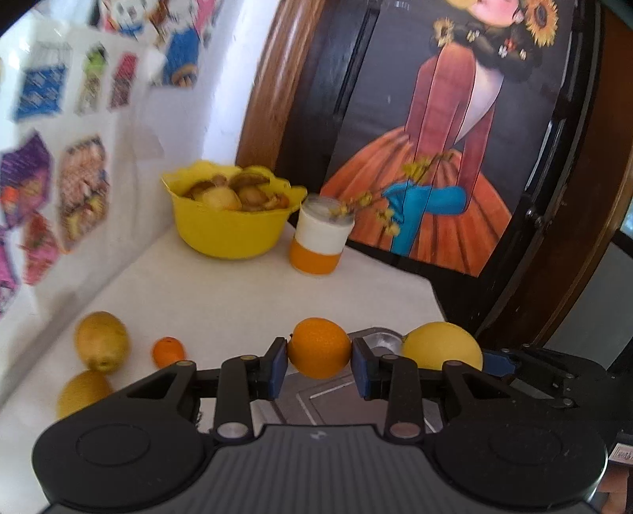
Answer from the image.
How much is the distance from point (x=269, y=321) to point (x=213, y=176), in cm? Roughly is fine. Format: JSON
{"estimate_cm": 27}
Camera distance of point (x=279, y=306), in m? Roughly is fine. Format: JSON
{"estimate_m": 0.37}
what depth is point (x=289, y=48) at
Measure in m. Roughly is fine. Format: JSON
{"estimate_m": 0.38}
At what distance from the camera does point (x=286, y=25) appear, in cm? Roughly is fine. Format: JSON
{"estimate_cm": 36}
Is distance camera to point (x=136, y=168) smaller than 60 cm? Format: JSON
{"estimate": true}
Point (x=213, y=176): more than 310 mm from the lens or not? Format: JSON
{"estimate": true}
